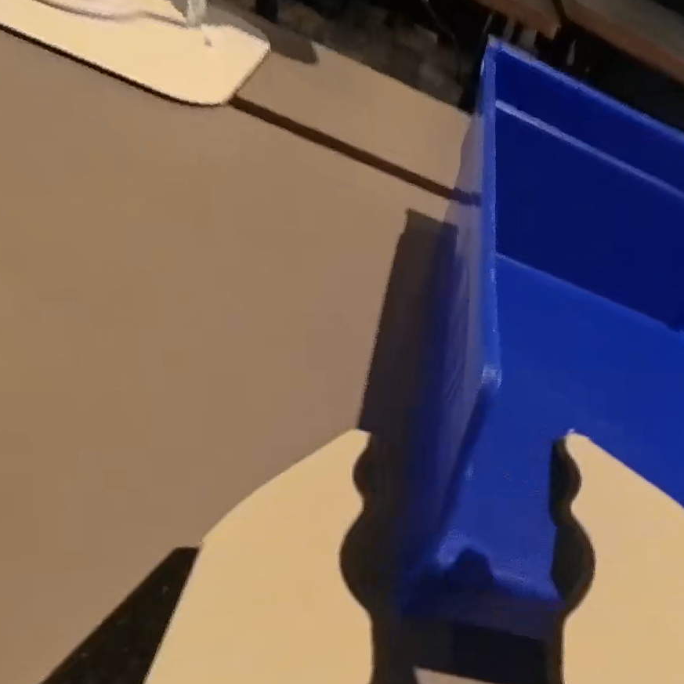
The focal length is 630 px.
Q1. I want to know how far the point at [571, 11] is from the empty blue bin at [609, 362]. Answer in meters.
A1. 1.445 m

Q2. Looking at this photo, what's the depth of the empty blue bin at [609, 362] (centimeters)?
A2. 34.7 cm

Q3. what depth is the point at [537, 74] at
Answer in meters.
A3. 0.345 m

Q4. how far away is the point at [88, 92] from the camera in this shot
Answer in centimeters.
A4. 40.0 cm

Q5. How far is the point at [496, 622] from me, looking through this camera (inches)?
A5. 6.6 in

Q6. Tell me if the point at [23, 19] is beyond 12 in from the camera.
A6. yes

